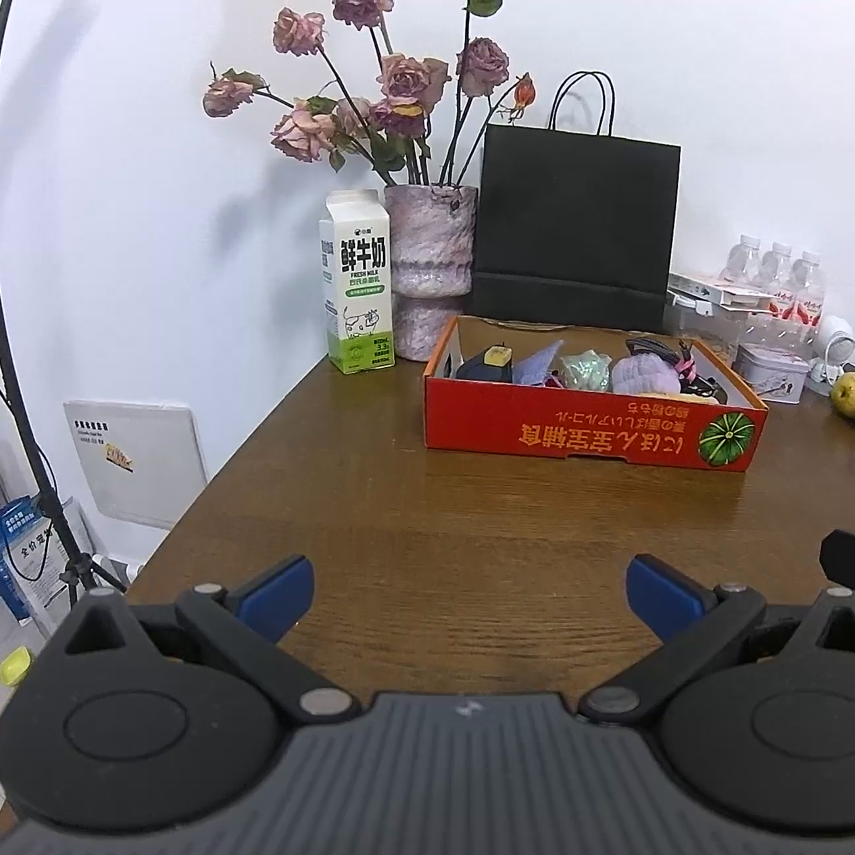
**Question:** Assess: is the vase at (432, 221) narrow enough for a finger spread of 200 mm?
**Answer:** Yes.

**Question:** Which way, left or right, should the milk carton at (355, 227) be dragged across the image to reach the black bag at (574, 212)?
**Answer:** Right.

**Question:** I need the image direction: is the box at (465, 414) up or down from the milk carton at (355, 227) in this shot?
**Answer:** Down.

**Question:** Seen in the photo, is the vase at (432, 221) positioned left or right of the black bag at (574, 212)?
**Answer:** Left.

